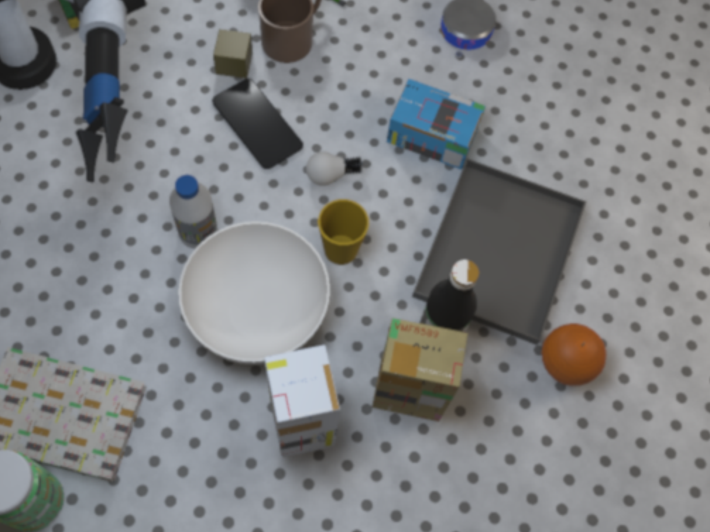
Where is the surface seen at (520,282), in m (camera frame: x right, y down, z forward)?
(0.232, 0.024, 1.259)

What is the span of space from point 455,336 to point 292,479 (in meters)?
0.29

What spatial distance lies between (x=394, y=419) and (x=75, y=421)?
413 mm

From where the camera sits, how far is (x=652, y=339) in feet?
4.06

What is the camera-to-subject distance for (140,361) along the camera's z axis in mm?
1186

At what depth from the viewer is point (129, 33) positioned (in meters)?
1.40

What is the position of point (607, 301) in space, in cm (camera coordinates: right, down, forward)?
(35.4, 5.0, 125.8)

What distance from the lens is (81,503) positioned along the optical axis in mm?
1109

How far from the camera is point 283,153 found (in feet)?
4.32

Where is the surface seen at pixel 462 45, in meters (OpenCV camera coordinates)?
(0.169, -0.346, 1.405)

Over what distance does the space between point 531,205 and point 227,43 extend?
51.5 centimetres

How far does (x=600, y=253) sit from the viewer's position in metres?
1.29

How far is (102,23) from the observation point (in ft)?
3.62

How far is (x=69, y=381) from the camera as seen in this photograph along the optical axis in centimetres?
114.8

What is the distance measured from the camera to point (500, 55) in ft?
4.65

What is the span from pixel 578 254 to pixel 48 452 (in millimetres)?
770
